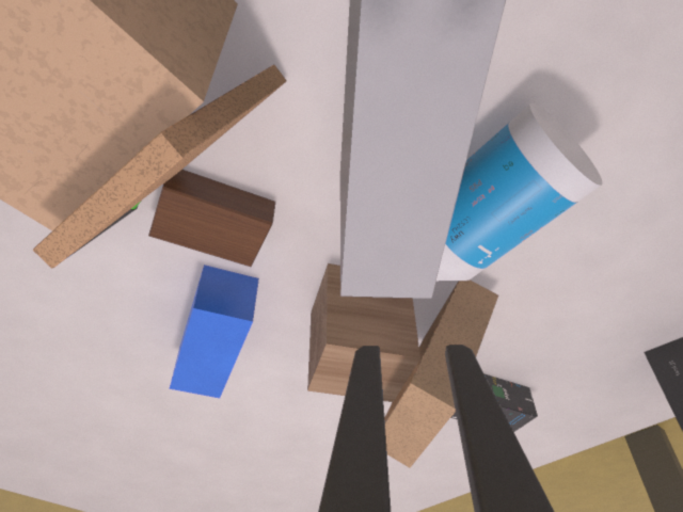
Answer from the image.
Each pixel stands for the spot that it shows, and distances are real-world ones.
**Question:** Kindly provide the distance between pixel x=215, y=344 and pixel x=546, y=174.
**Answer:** ~263 millimeters.

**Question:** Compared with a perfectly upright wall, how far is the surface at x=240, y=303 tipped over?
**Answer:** ~0 deg.

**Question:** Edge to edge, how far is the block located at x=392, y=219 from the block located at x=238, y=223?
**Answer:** ~48 millimeters.

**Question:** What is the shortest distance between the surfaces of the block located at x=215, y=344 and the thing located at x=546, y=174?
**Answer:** ~102 millimeters.

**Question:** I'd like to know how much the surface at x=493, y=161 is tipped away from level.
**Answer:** ~74 deg.

